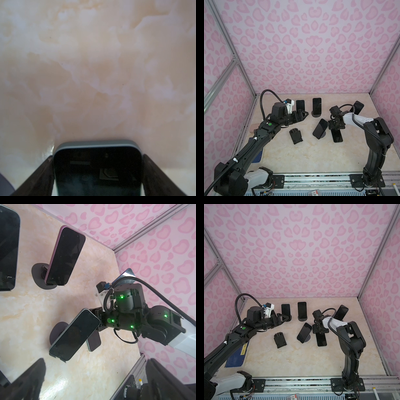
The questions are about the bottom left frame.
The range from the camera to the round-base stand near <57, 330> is 337 mm.
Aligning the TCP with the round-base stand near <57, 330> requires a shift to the left.
